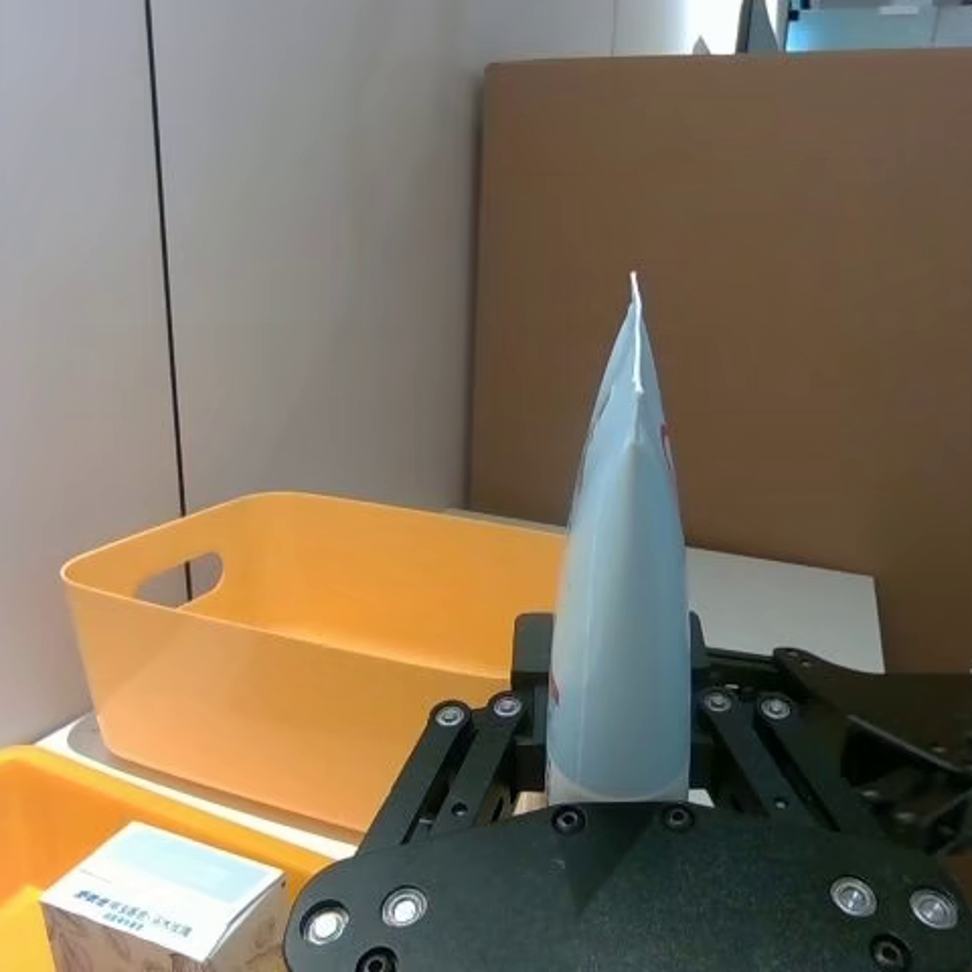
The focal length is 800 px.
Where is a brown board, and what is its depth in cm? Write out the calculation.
Location: (845, 304)
Opposite edges: (847, 55), (847, 570)
Span in the image = 570 - 55 = 515 px
Real span ≈ 50.8 cm
Depth = focal length * real span / span in the image = 800 * 50.8 / 515 = 78.9 cm
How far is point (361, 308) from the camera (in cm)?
73.9
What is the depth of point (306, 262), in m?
0.656
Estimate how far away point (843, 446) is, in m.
0.828
